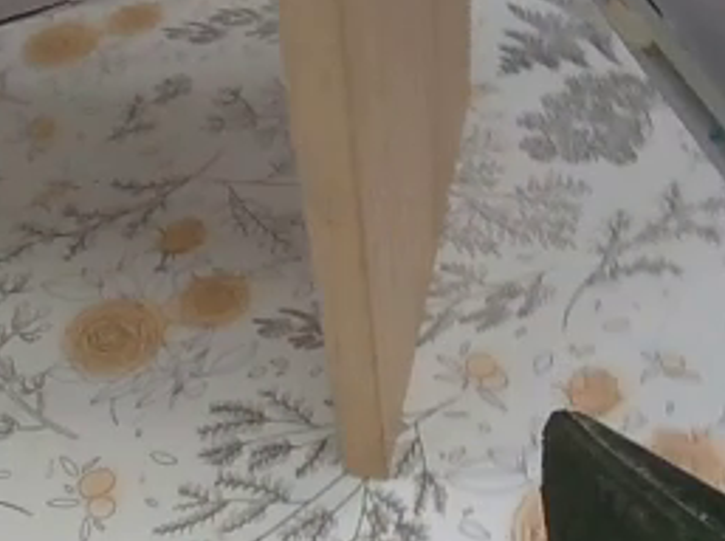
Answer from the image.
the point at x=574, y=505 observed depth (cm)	14
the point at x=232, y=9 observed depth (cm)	56
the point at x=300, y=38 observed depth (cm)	24
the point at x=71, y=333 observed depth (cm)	42
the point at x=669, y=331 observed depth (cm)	40
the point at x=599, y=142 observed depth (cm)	47
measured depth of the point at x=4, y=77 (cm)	53
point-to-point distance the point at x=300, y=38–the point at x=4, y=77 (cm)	34
